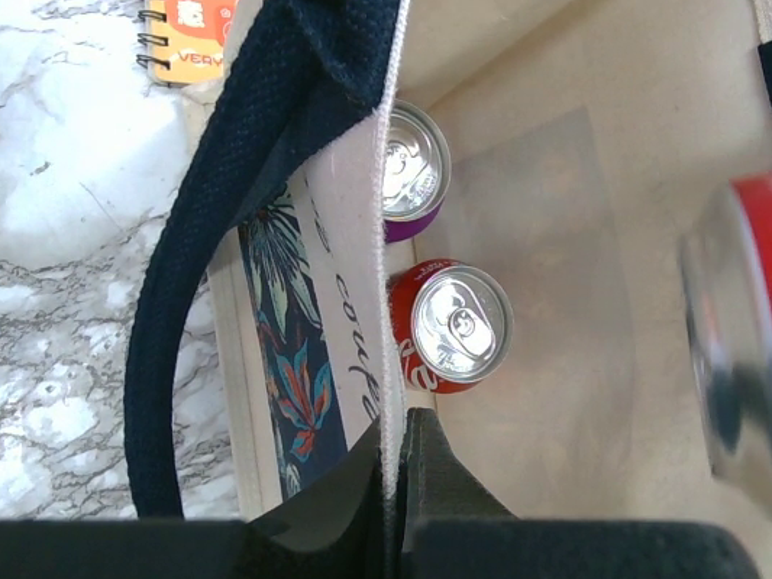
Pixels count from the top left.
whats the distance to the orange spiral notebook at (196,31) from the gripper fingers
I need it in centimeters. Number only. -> 28.0
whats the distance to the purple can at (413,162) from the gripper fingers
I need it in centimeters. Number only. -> 14.6
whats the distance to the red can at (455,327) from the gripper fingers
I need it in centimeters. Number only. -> 11.6
